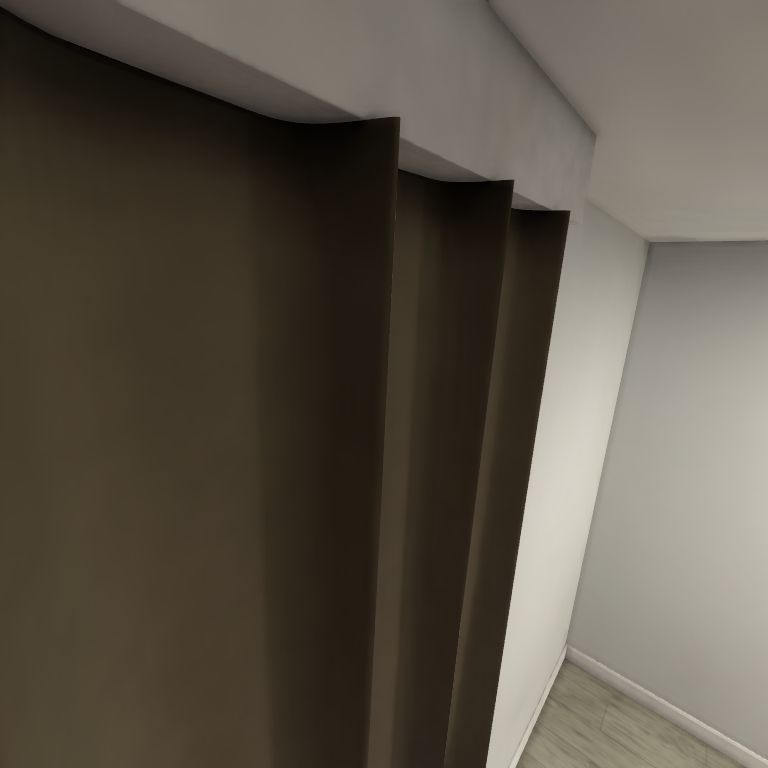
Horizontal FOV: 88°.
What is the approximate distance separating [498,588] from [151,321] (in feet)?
2.27

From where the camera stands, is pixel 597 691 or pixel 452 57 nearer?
pixel 452 57

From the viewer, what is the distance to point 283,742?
15.79 inches

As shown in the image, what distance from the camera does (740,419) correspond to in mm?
1817

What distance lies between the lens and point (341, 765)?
0.41 metres

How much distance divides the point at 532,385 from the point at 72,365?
548 millimetres

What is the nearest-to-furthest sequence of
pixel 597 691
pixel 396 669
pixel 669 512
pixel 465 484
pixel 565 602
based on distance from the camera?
pixel 465 484 → pixel 396 669 → pixel 669 512 → pixel 565 602 → pixel 597 691

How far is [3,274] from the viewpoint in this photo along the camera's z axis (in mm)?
165

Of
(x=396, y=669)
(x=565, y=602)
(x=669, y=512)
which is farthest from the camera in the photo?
(x=565, y=602)

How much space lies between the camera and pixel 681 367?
1.93 m

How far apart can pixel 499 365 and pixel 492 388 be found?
1.42 inches

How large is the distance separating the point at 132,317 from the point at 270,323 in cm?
9.0

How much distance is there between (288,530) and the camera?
0.34 metres

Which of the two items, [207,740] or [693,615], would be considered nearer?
[207,740]

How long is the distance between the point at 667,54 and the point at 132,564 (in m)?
0.65

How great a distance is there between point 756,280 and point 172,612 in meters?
2.34

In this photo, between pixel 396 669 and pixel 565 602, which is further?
pixel 565 602

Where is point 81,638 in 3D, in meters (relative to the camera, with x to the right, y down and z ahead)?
(-0.169, 0.142, 0.221)

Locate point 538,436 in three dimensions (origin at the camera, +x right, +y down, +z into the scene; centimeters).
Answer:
(45.5, 15.5, 116.5)

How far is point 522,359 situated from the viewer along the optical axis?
1.938 ft

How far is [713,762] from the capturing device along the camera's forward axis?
6.668 feet

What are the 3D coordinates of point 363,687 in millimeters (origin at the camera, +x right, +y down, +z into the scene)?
(-19, 286, 372)

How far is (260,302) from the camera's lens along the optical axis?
0.29 meters
